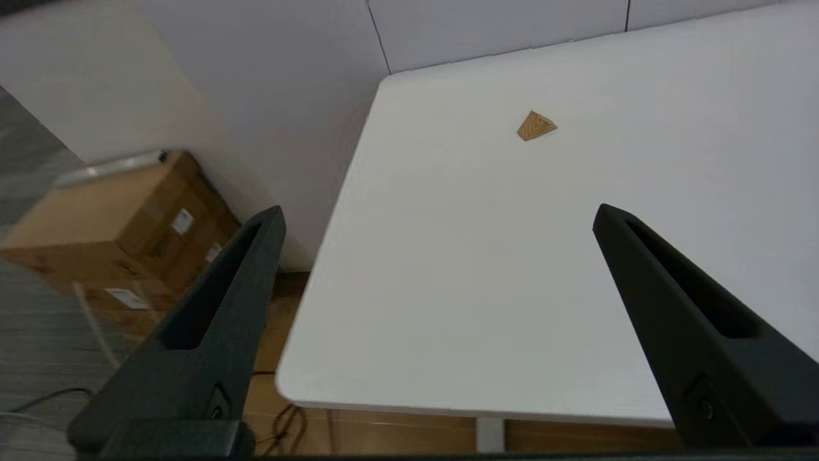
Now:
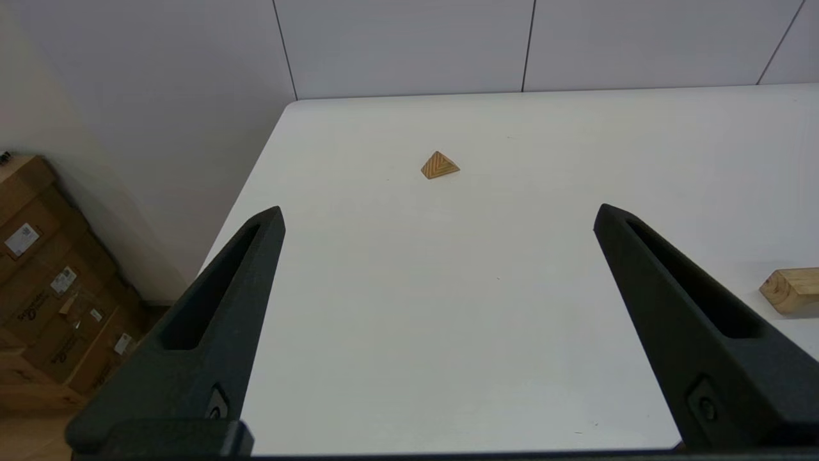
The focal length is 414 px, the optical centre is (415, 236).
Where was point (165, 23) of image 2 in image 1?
[270, 20]
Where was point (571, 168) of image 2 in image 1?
[684, 113]
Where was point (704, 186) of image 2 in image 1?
out of view
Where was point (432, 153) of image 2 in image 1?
[527, 113]
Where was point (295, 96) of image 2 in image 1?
[388, 70]
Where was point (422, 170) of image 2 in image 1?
[518, 132]
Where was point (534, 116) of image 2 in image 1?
[640, 59]
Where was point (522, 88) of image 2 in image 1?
[626, 27]
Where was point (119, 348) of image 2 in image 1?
hidden
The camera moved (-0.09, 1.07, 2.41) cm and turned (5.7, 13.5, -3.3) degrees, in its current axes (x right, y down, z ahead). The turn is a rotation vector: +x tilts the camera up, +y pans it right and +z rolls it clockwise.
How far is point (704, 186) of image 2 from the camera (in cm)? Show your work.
In image 1: out of view, so can't triangulate
Estimated depth: about 52.2 cm
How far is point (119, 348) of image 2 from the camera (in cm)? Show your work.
In image 1: hidden, so can't triangulate
Estimated depth: about 111.2 cm
